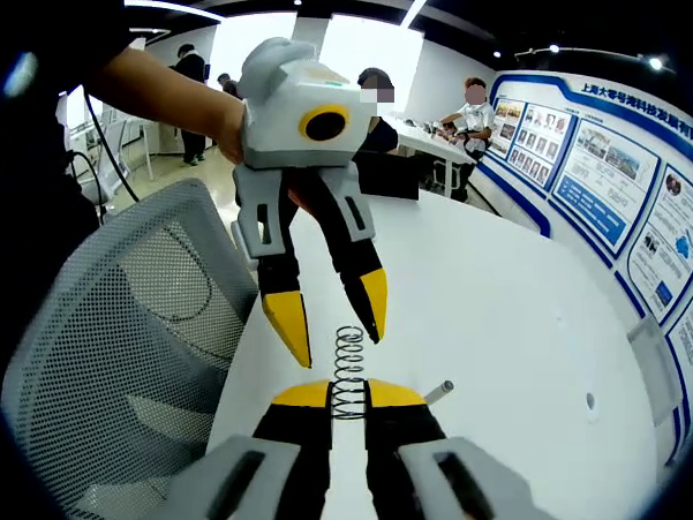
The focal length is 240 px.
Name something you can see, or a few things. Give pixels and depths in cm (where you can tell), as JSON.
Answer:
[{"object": "pin", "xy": [438, 390], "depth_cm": 18.9}, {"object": "grey mesh chair", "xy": [128, 329]}, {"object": "spring", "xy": [348, 368]}]

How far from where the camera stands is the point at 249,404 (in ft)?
0.618

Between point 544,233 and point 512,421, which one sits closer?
point 512,421

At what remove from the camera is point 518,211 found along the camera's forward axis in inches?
101.80

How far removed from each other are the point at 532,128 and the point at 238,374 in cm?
385.2

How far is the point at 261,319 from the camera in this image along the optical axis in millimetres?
267

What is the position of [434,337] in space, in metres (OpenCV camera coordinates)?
(0.116, 0.102, 0.298)

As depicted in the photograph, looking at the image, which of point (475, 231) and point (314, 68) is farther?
point (475, 231)

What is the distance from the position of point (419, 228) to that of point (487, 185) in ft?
12.305

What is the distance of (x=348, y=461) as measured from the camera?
16.4 cm

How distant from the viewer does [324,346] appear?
259 millimetres

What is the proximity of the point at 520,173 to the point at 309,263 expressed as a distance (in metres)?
3.484

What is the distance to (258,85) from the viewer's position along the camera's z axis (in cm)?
10.3

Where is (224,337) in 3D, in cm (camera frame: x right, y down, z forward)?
(-14.9, 9.3, 26.0)

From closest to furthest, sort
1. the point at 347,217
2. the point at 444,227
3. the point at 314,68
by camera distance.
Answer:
the point at 314,68, the point at 347,217, the point at 444,227

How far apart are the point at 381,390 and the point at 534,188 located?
3.332 meters

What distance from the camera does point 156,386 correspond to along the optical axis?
15.6 cm

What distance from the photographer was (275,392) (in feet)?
0.673
